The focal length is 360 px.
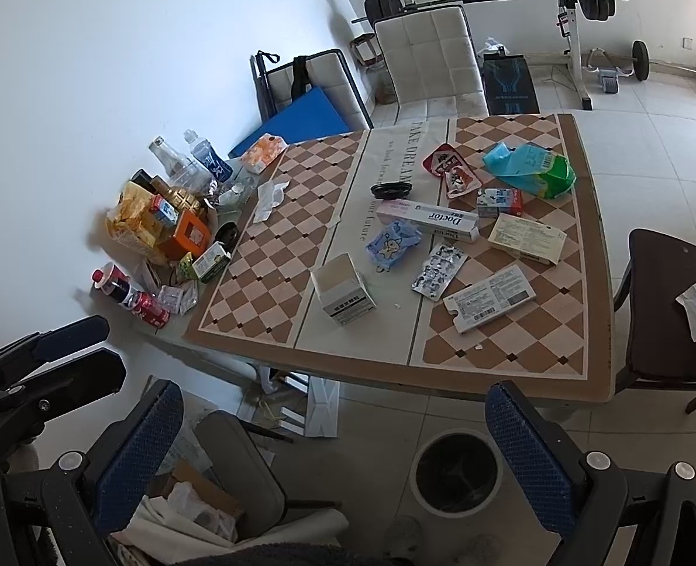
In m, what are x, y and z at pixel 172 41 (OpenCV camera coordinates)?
(-0.622, -0.866, 0.968)

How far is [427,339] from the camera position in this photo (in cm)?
58.2

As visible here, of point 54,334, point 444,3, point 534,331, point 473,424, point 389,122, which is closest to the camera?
point 54,334

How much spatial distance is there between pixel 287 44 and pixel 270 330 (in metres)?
1.546

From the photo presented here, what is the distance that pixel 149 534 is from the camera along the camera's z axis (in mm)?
574

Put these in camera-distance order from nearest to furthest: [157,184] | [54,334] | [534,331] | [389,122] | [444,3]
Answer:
[54,334] → [534,331] → [157,184] → [444,3] → [389,122]

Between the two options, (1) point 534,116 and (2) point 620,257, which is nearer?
(1) point 534,116

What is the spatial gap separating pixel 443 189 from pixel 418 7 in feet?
5.886

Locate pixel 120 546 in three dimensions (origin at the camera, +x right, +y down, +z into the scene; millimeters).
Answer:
(-523, 621, 543)

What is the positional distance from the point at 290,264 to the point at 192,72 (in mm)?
906

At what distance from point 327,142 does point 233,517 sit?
1.062m

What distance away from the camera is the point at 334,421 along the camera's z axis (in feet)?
4.311

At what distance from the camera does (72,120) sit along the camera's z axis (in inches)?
28.55

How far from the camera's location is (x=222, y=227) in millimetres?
954

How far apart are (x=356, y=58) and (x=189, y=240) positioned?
1.983m

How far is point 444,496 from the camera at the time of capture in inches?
36.49

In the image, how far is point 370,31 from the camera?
7.079 feet

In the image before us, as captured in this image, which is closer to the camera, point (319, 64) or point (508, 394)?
point (508, 394)

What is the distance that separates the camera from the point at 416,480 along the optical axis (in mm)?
875

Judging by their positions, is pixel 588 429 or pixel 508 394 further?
pixel 588 429

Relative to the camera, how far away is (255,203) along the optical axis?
3.229ft

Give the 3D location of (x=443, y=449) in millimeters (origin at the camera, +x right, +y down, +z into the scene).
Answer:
(287, 495, 970)

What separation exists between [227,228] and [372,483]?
0.979m
